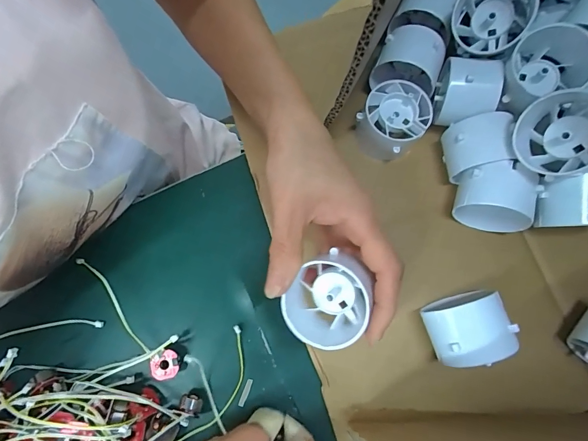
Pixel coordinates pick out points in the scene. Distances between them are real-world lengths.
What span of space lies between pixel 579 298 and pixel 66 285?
1.267ft

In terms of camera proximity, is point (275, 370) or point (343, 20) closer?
point (275, 370)

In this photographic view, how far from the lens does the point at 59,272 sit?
0.864ft

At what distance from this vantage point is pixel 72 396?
228mm

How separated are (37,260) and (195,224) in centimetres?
10.8

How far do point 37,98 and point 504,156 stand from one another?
0.261 metres

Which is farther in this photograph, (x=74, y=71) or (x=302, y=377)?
(x=302, y=377)

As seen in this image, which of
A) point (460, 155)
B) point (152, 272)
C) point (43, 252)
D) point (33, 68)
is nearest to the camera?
point (33, 68)

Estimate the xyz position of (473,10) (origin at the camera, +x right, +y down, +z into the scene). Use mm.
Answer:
(130, -153, 251)

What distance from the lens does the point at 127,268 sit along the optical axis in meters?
0.271

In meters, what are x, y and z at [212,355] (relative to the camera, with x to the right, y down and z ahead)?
(-0.061, 0.101, 0.258)

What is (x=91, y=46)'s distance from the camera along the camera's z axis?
168 millimetres

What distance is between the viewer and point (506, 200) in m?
0.221

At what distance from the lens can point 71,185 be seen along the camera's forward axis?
0.191m

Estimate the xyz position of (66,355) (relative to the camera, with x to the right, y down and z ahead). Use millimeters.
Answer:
(-171, 101, 259)

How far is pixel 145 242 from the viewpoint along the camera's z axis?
0.278 meters

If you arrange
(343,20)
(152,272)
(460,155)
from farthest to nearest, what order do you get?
(343,20) → (152,272) → (460,155)

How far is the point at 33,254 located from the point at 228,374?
0.492 ft

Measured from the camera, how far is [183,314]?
0.264 metres

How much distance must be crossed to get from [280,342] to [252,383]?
0.117ft

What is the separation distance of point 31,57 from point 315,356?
9.16 inches

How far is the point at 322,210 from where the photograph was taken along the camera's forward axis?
0.626 ft

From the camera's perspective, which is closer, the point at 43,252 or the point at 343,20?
the point at 43,252
